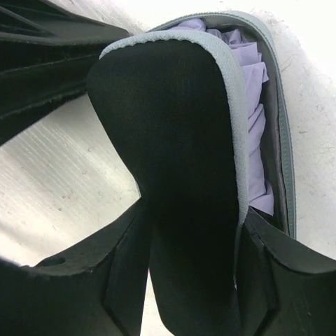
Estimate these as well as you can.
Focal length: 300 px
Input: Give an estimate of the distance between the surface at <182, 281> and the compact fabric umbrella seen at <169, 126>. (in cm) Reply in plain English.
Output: In the real scene, the surface at <182, 281> and the compact fabric umbrella seen at <169, 126> are separated by 8.6 centimetres, point to point.
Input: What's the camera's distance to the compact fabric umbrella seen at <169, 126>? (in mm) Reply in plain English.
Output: The z-distance from the camera to the compact fabric umbrella seen at <169, 126> is 107 millimetres.
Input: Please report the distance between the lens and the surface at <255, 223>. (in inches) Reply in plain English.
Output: Seen from the camera, the surface at <255, 223> lies at a depth of 4.2 inches.
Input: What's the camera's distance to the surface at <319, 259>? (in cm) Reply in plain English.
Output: The distance between the lens and the surface at <319, 259> is 7.1 centimetres.
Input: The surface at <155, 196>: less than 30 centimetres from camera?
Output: Yes.
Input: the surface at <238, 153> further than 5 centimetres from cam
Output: Yes.
